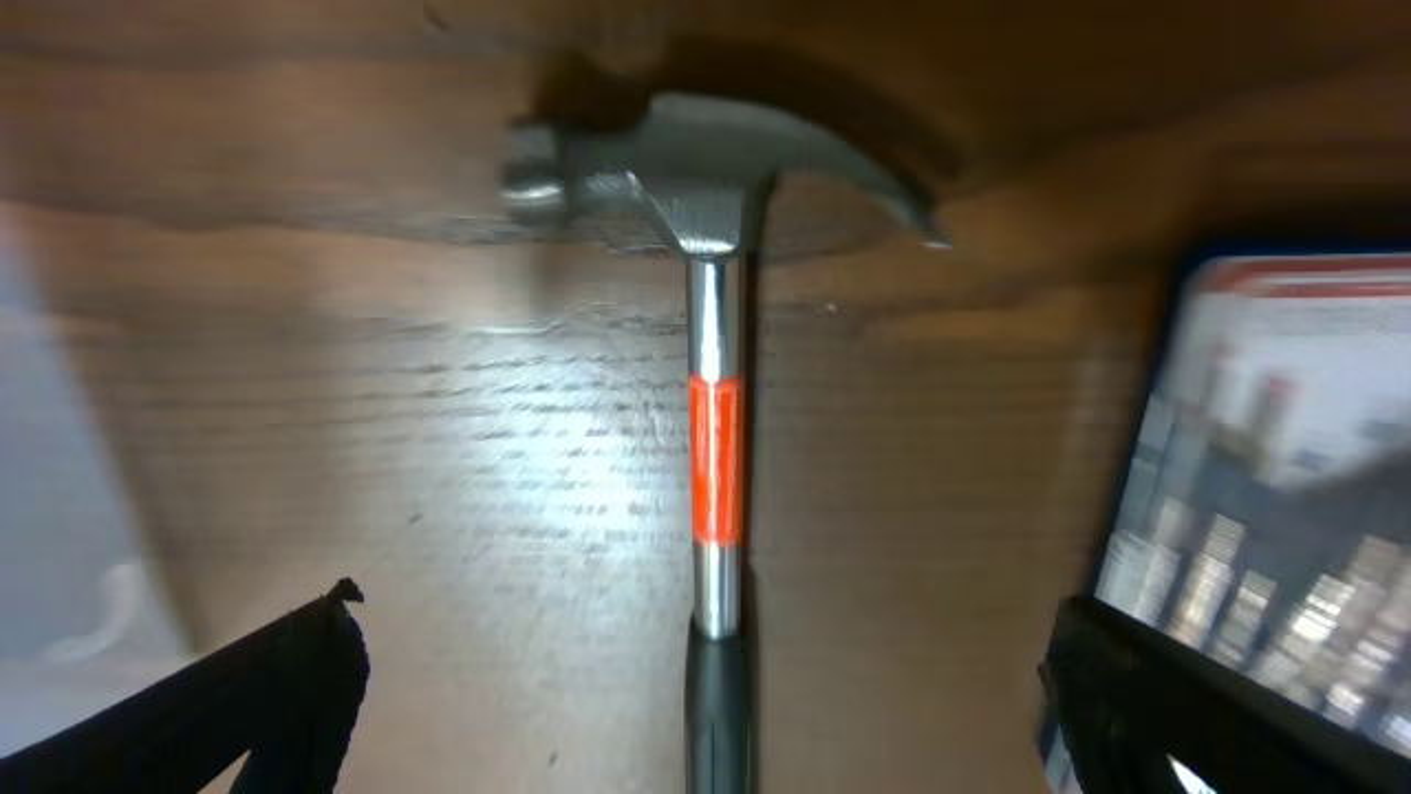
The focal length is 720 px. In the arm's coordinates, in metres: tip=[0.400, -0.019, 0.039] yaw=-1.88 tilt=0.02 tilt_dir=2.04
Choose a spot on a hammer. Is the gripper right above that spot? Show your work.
Hammer: pixel (706, 442)
Spot straight below the gripper: (702, 488)
Error right in the image ~ 0.001 m
Error up in the image ~ 0.010 m
Image right, in the arm's axes = (cos(yaw), sin(yaw)) = (cos(-1.88), sin(-1.88)) = (-0.304, -0.953)
Image up, in the arm's axes = (-sin(yaw), cos(yaw)) = (0.953, -0.304)
Move = error right * image right + error up * image up = 0.001 * (-0.304, -0.953) + 0.010 * (0.953, -0.304) = (0.009, -0.004) m
New position = tip + move = (0.400, -0.019) + (0.009, -0.004) = (0.409, -0.023) m
Length of the move = sqrt(0.009**2 + (-0.004)**2) = 0.010 m
Lined up (within 0.02 m)? 0.010 < 0.02, so yes
